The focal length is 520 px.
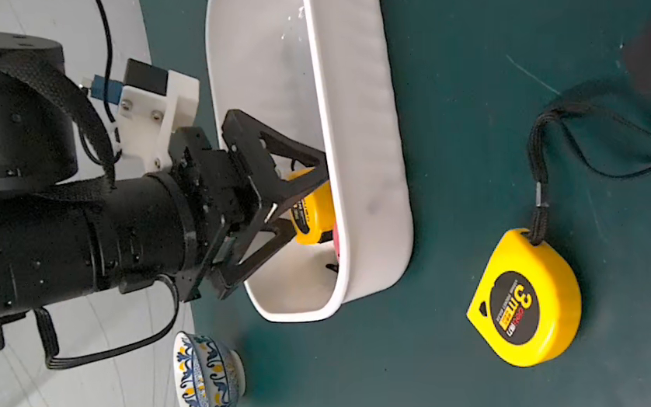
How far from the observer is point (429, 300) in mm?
338

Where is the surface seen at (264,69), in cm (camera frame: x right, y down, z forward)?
(-4.4, -10.1, 46.5)

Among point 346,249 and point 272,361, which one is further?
point 272,361

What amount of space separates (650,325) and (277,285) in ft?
0.918

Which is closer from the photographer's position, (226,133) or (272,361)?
(226,133)

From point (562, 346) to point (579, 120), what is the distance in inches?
4.10

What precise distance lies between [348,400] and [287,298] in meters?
0.100

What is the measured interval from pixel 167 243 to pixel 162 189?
0.028 meters

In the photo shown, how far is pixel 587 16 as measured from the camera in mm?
237

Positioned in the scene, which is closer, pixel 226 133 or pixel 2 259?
pixel 2 259

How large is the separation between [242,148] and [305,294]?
13.2 centimetres

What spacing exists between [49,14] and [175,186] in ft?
2.023

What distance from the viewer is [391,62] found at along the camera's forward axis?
367mm

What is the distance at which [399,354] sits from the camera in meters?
0.370

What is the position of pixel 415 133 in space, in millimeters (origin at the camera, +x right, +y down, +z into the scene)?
(62, -43, 347)

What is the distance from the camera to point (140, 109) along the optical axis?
33.4 centimetres

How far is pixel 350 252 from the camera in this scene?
0.308m

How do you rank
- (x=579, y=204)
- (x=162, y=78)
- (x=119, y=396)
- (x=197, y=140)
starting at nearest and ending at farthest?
1. (x=579, y=204)
2. (x=197, y=140)
3. (x=162, y=78)
4. (x=119, y=396)

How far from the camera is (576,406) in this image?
24.2 cm

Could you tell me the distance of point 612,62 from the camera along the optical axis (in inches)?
8.91

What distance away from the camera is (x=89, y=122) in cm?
28.8

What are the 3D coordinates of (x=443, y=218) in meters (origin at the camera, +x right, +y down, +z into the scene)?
(0.077, 0.009, 0.325)

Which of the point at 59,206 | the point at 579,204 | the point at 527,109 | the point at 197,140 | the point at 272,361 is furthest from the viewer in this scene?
the point at 272,361
